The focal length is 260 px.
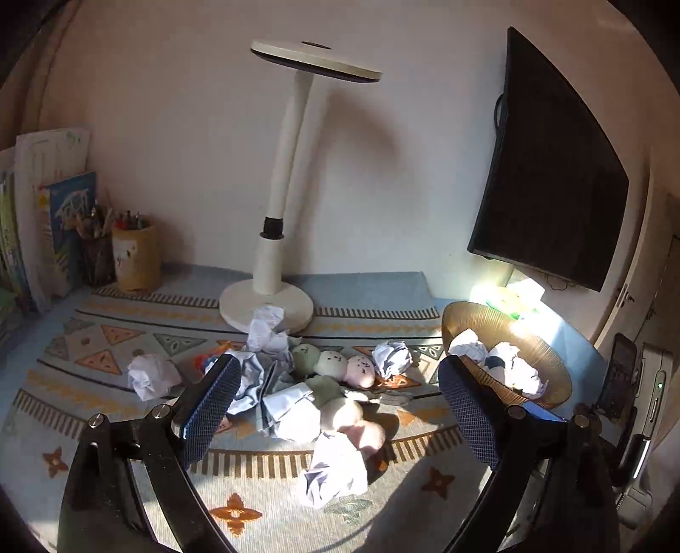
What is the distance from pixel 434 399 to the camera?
318mm

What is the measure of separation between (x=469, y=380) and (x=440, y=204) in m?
0.510

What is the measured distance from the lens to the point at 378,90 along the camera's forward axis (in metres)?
0.383

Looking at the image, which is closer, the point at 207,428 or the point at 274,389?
the point at 207,428

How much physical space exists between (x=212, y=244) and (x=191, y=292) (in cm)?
10.5

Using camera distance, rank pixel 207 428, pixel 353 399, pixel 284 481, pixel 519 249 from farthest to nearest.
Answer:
pixel 519 249
pixel 353 399
pixel 284 481
pixel 207 428

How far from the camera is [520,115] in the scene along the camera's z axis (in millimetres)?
343

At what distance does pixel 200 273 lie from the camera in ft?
1.527

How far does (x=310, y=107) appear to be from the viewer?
382 mm

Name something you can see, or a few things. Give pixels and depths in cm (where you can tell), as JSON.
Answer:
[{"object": "pen holder", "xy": [136, 255], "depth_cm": 33.4}, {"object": "patterned mat", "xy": [106, 340]}, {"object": "white desk lamp", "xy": [280, 204], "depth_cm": 39.0}, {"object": "phone", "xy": [618, 378]}, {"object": "dark monitor", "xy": [548, 169], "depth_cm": 40.8}]

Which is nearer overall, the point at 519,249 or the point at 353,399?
the point at 353,399

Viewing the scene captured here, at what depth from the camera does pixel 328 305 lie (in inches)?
19.27

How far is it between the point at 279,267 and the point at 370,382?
242 mm

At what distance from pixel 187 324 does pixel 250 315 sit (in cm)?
10.3

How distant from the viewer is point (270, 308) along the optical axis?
0.328 m

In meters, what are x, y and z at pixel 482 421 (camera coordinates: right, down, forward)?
(0.047, 0.045, 0.067)

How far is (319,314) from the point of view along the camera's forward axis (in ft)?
1.487

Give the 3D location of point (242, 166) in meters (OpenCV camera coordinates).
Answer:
(-0.168, -0.208, 0.408)
